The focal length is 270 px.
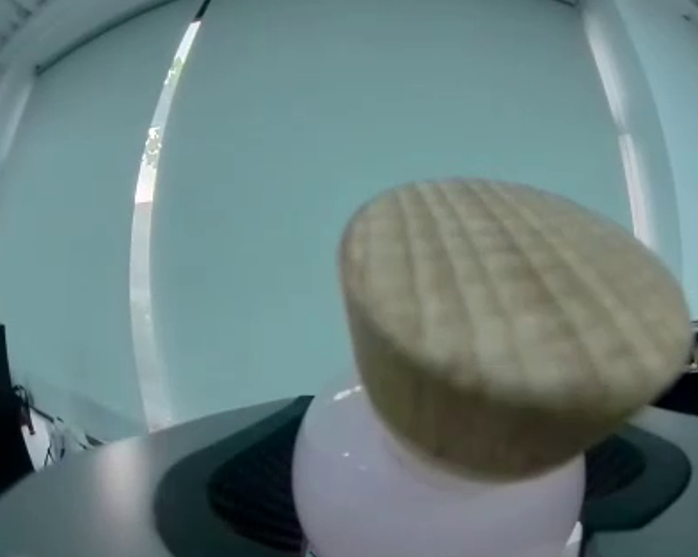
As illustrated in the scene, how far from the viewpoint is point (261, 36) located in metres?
0.83

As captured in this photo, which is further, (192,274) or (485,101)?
(192,274)

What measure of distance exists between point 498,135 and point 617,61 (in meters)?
0.70

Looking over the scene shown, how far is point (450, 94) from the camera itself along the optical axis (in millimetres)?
706

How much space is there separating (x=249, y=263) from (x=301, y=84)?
0.60 meters

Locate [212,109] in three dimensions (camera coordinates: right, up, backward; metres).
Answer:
(-0.518, 0.577, -0.859)

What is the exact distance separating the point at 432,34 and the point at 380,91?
1.080 feet

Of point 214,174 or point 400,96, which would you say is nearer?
point 400,96

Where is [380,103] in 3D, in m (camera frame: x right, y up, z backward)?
(0.073, 0.548, -0.748)

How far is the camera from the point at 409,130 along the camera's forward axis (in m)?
0.73

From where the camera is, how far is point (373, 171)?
0.75 metres

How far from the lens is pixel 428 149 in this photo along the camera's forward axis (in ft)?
2.36

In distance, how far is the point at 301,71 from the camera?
0.80 metres

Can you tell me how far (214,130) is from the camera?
85.3 centimetres

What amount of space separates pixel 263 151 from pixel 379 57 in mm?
496

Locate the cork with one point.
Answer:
(505, 329)

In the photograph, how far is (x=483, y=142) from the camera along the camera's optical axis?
0.69m
